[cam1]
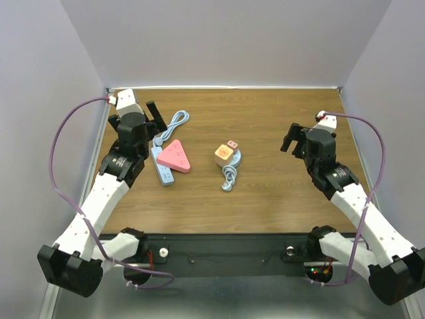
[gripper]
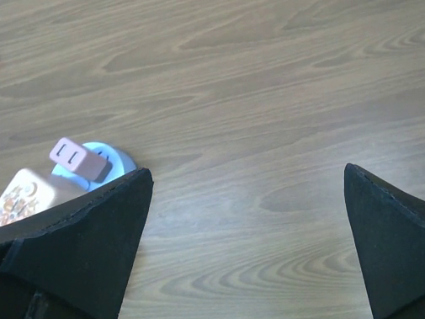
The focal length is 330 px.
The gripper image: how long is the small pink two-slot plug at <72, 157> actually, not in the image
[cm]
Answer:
5.3 centimeters
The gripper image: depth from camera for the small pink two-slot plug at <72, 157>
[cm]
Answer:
32.3 centimeters
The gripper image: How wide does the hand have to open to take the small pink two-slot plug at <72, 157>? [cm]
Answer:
2.7 centimeters
